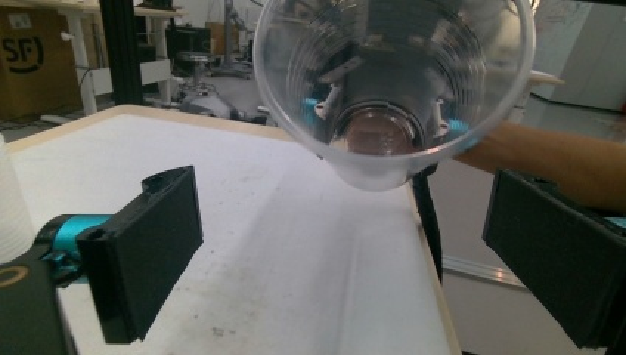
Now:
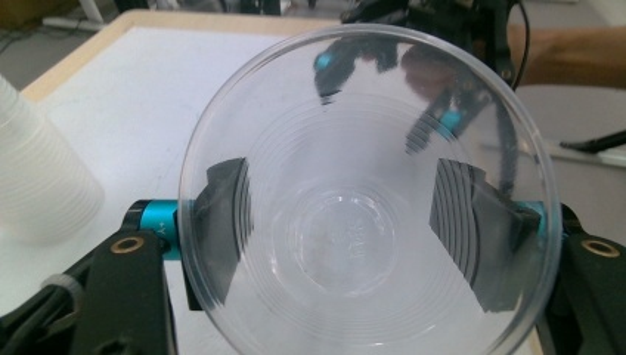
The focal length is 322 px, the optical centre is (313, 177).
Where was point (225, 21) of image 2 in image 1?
[209, 120]
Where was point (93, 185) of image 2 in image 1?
[27, 226]
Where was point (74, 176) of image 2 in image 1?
[10, 209]
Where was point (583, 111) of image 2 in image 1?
hidden
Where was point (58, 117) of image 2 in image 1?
[18, 170]
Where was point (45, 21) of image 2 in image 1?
[43, 117]
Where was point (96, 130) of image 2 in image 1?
[53, 185]
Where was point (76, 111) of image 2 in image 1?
[39, 167]
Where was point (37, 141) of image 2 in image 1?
out of view
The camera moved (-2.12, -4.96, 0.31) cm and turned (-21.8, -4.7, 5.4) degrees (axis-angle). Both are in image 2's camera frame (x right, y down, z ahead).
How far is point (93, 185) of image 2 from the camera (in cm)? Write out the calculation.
Match in image 1: (27, 226)
Lens distortion: small
Corrected for the turn = (27, 226) rotated by (21.8, 4.7, -5.4) degrees = (71, 127)
Disparity in y = 127 - 185 = -58 px
Pixels from centre = 127 - 177 = -50 px
Depth = (focal length · move down - pixels from centre · move ahead) / disparity = (322 · (-4.96) - (-50) · 0.31) / (-58) = (-1597.12 - (-15.5)) / (-58) = -1581.62 / (-58) = 27.3 cm
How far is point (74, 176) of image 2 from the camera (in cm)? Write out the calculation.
Match in image 1: (10, 209)
Lens distortion: small
Corrected for the turn = (10, 209) rotated by (21.8, 4.7, -5.4) degrees = (50, 113)
Disparity in y = 113 - 176 = -63 px
Pixels from centre = 113 - 177 = -64 px
Depth = (focal length · move down - pixels from centre · move ahead) / disparity = (322 · (-4.96) - (-64) · 0.31) / (-63) = (-1597.12 - (-19.84)) / (-63) = -1577.28 / (-63) = 25.0 cm
